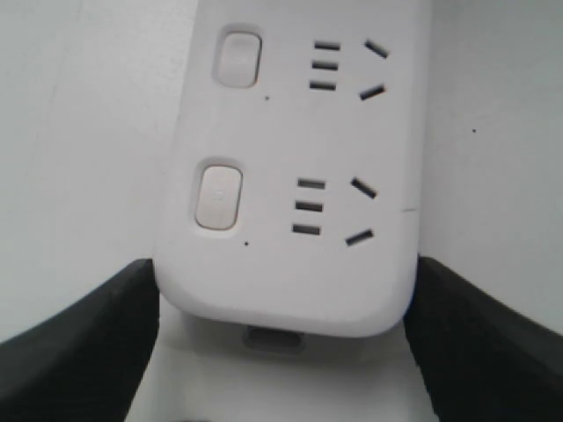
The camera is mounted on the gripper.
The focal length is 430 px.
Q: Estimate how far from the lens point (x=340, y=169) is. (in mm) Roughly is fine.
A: 113 mm
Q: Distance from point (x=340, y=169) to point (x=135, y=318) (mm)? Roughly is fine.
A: 63 mm
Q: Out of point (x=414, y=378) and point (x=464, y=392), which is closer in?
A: point (x=464, y=392)
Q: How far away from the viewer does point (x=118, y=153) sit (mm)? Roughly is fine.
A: 155 mm
